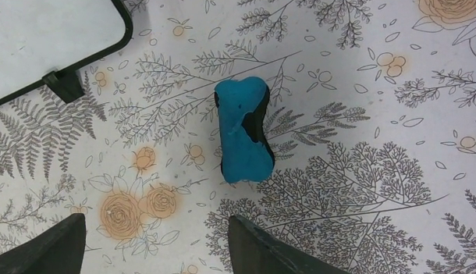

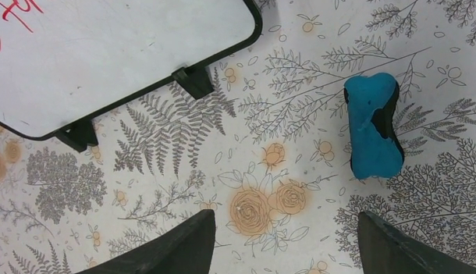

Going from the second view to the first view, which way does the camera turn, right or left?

right

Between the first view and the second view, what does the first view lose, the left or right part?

left

